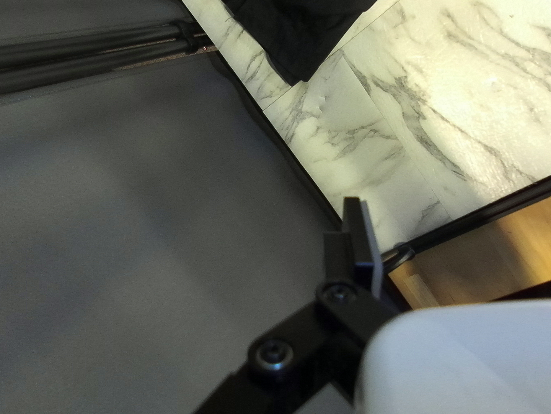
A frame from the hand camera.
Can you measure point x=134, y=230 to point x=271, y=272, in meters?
Roughly 0.184 m
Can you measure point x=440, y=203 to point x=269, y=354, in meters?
Roughly 0.583 m
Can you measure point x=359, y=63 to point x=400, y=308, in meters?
Roughly 0.417 m
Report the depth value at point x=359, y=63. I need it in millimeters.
Roughly 585 mm
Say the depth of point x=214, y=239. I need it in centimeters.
Roughly 50.5 cm
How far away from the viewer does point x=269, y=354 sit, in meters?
Roughly 0.095 m
